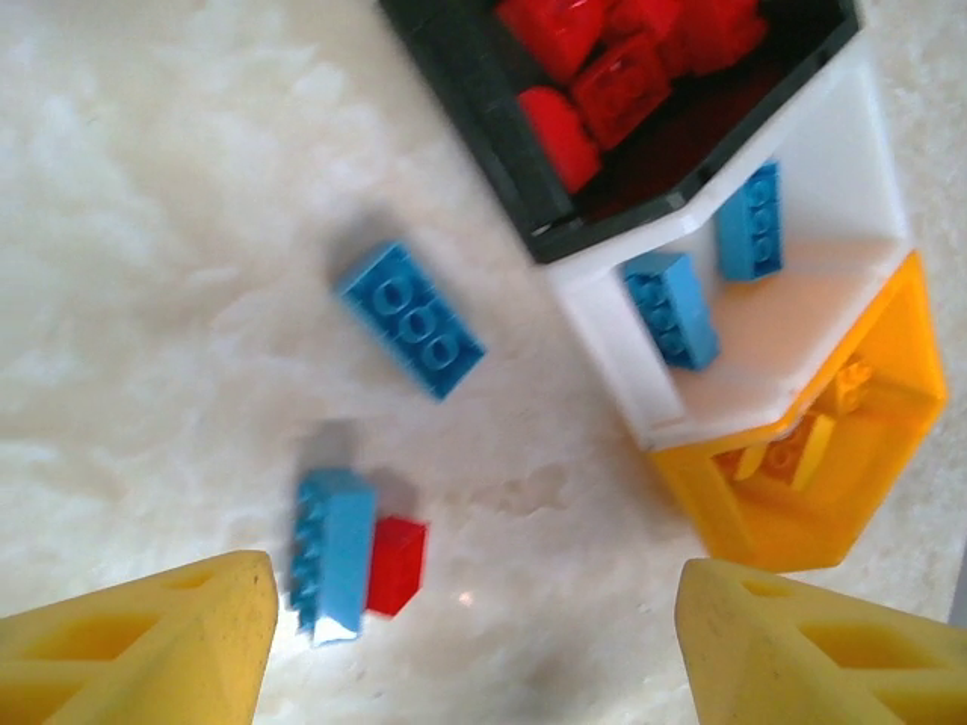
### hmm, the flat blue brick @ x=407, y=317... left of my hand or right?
left

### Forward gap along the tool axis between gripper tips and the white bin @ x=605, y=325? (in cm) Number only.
18.3

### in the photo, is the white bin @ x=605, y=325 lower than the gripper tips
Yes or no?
No

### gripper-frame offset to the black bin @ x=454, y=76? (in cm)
left 0.9, then up 7.3, then forward 17.6

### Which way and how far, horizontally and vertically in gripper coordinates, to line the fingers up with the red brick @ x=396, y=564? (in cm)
left 3.3, then down 10.6

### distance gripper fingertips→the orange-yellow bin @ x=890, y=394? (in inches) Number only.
15.7

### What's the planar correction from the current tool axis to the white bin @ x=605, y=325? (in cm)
right 5.8, then down 3.0

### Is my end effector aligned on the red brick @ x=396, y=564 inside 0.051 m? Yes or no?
No

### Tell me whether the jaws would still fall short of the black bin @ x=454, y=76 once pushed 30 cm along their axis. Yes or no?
No

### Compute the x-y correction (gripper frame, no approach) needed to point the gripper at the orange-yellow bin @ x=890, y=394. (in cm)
right 27.1, then down 11.3

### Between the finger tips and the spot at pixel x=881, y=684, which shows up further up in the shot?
The finger tips

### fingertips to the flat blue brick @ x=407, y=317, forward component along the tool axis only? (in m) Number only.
0.155

